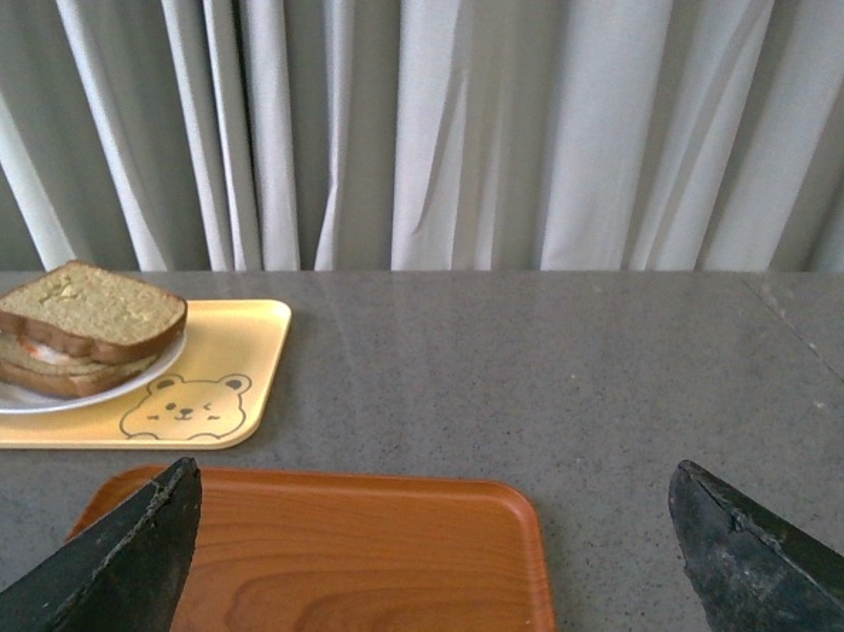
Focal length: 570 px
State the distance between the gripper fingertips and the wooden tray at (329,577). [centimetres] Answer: Measured at the fingertips, my distance to the wooden tray at (329,577) is 28.0 centimetres.
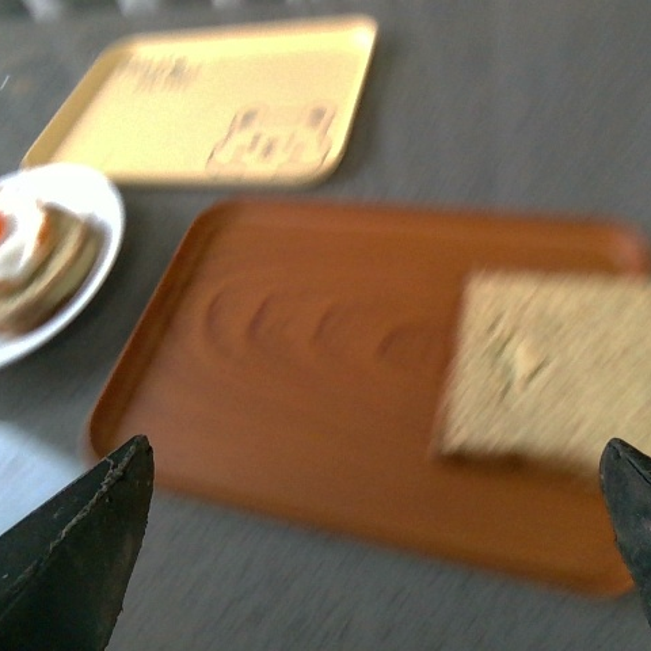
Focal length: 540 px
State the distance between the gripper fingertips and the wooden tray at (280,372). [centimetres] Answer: Measured at the fingertips, my distance to the wooden tray at (280,372) is 23.1 centimetres.
